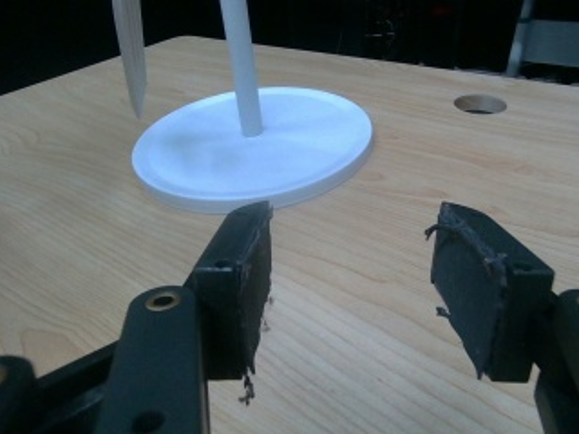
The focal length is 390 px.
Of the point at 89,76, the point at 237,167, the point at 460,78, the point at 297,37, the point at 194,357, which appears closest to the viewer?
the point at 194,357

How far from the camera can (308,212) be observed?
27.0 cm

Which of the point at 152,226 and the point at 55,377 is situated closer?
the point at 55,377

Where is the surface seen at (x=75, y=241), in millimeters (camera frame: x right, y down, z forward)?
(-144, 16, 274)

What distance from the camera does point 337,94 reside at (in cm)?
43.1

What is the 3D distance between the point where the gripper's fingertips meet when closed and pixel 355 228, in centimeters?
14.3

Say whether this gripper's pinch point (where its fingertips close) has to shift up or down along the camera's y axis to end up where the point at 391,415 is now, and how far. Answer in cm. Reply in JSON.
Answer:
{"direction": "down", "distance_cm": 7.5}

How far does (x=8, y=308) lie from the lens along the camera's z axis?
0.232 m

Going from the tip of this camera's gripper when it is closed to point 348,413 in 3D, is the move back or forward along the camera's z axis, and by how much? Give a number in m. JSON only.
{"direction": "forward", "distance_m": 0.050}

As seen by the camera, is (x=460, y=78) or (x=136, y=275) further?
(x=460, y=78)

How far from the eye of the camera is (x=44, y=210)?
0.309 m

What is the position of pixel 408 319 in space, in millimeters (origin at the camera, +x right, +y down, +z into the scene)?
(60, 51, 194)

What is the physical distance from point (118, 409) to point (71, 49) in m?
0.939

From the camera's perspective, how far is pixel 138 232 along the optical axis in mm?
274

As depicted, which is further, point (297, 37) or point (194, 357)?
point (297, 37)

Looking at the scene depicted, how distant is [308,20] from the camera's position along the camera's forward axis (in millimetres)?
1612

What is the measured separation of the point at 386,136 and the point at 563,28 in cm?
140.4

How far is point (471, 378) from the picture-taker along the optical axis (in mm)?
166

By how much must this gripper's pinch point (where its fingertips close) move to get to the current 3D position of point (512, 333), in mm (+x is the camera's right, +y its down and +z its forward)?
(26, 15, -41)

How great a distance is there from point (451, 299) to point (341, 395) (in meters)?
0.099

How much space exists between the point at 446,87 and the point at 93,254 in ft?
1.224

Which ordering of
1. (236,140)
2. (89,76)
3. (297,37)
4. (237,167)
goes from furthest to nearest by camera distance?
(297,37)
(89,76)
(236,140)
(237,167)

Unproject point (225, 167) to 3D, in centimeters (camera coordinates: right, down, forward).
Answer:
(-4.9, -3.9, 31.1)

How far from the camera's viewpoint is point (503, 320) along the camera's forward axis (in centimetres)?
7.0

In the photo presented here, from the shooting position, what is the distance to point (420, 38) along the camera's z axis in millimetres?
1780

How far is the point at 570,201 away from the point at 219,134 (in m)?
0.279

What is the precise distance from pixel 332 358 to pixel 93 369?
13.2 centimetres
